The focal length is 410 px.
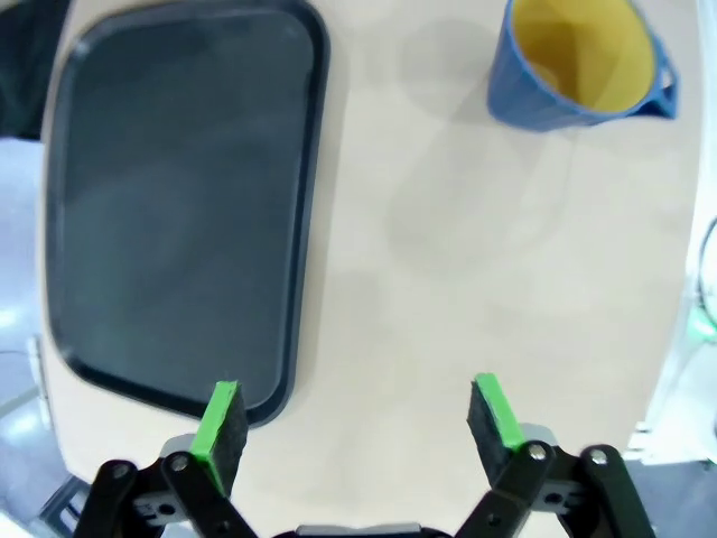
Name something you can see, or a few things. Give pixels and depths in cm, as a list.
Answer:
- dark blue mug [577, 56]: 19.6 cm

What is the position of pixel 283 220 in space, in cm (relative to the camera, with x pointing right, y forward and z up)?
(-5.2, 28.1, 3.9)

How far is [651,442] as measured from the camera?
41.8 cm

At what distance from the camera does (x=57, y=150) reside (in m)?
0.292

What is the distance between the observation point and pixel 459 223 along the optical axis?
270 millimetres

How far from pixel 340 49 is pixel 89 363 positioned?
14.06 inches

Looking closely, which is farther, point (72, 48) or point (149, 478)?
point (72, 48)

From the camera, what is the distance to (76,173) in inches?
11.64

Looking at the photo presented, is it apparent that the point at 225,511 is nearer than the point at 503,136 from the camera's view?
Yes

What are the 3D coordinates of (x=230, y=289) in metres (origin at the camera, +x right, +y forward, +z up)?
(-0.096, 0.295, -0.011)

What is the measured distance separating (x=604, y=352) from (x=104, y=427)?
1.550 ft

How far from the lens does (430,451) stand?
30.3cm

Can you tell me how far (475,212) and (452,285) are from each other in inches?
2.09

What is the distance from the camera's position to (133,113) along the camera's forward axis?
0.280m

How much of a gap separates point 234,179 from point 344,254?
9.7 cm

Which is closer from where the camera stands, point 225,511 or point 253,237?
point 225,511

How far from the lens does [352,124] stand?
26.7cm

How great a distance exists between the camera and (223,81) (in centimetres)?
26.7
